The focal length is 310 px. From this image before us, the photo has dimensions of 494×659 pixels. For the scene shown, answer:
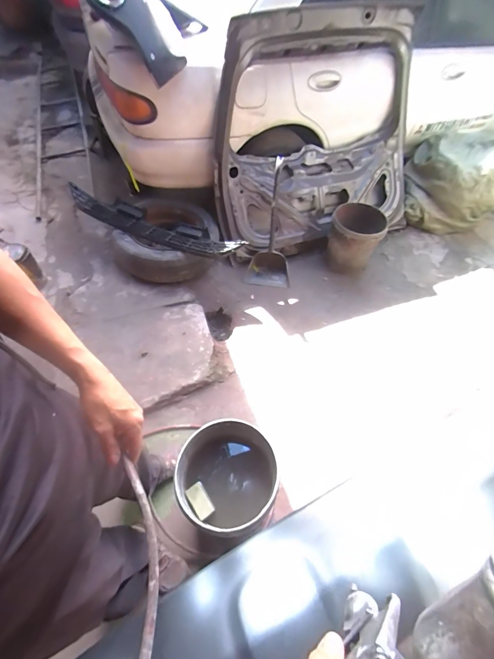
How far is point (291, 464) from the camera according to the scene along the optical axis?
1.55m

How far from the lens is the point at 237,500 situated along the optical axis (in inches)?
37.46

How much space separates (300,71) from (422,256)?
1239mm

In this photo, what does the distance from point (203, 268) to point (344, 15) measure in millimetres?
1288

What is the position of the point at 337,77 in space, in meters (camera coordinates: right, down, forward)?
(0.464, -1.288, 1.576)

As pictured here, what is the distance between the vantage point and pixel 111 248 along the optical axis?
67.19 inches

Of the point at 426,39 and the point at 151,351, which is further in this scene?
the point at 426,39

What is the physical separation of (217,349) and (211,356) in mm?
56

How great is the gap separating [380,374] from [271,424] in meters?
0.62

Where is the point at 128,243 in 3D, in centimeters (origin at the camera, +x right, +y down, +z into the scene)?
(-62.2, -45.5, 162.3)

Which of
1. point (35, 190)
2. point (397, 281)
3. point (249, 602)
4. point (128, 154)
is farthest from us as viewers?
point (35, 190)

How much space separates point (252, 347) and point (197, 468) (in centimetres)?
78.0

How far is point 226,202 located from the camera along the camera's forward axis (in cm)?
173.2

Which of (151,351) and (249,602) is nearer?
(249,602)

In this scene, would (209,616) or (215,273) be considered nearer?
(209,616)

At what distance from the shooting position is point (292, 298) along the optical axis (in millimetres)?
1740

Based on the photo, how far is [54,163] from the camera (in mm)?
2284

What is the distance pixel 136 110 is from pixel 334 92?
39.26 inches

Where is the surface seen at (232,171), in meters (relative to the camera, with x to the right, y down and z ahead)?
(-0.078, -0.849, 1.654)

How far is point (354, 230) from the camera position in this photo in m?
1.65

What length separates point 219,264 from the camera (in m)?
1.85

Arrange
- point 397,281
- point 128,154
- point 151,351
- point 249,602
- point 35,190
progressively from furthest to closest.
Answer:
point 35,190 → point 397,281 → point 128,154 → point 151,351 → point 249,602

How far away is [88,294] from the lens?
1.60m
